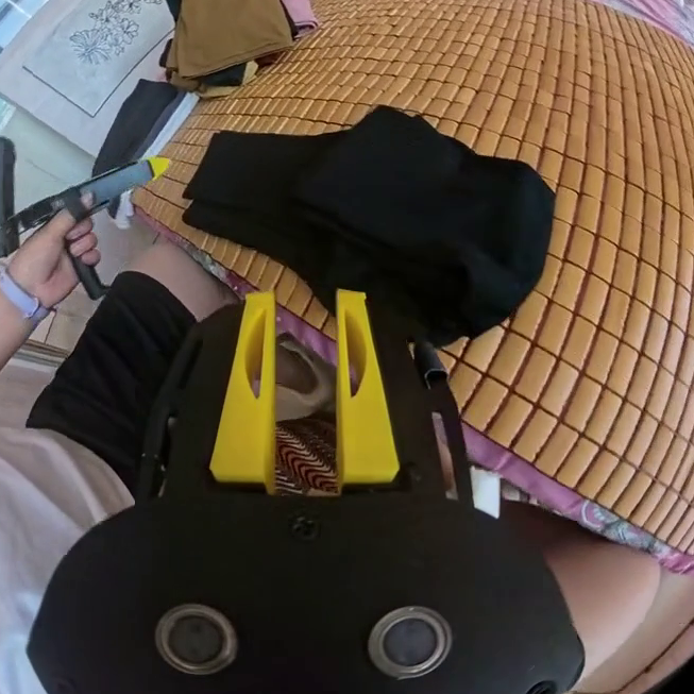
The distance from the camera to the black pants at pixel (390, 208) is 9.6 inches.
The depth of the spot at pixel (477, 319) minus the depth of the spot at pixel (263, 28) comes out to -3.9 inches.
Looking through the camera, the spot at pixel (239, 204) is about 13.3 inches away.
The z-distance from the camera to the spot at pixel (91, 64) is 16.1 inches.
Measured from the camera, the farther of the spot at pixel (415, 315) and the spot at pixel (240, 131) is the spot at pixel (240, 131).
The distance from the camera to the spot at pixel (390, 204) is 9.6 inches.
